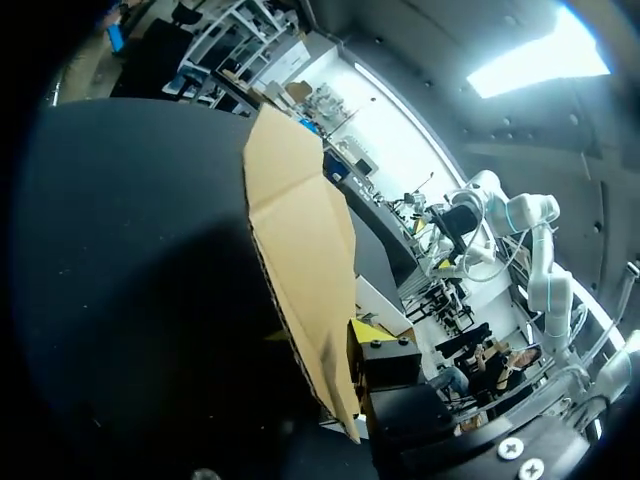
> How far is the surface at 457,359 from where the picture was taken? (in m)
About 2.457 m.
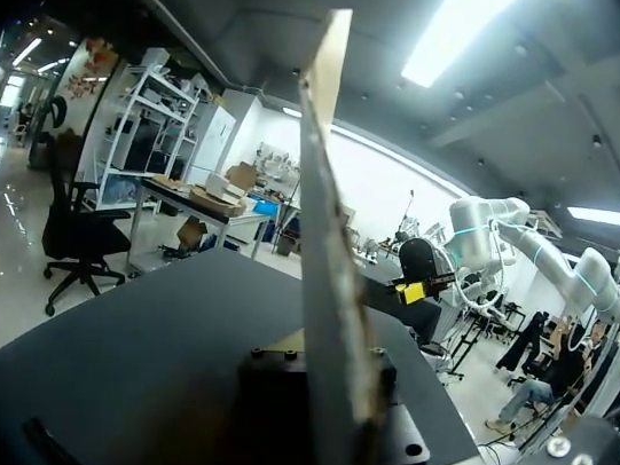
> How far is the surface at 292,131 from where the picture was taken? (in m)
About 4.717 m.
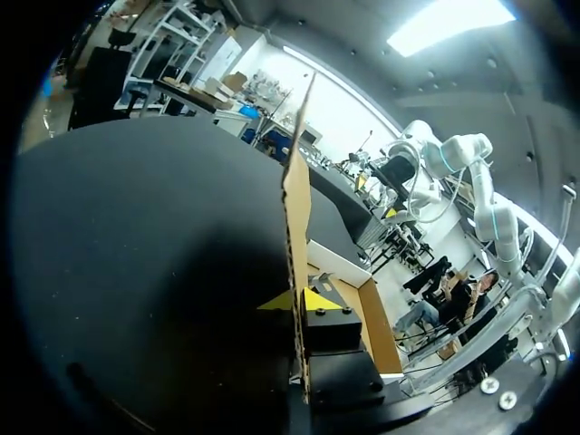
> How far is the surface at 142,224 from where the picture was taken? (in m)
About 0.158 m.
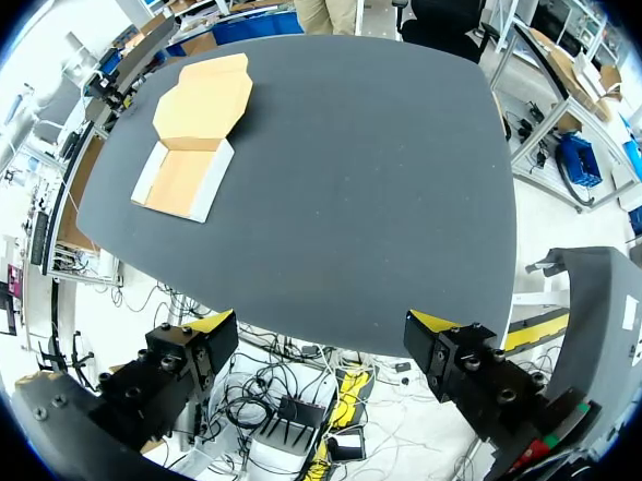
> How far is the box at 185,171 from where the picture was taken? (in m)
About 0.382 m.
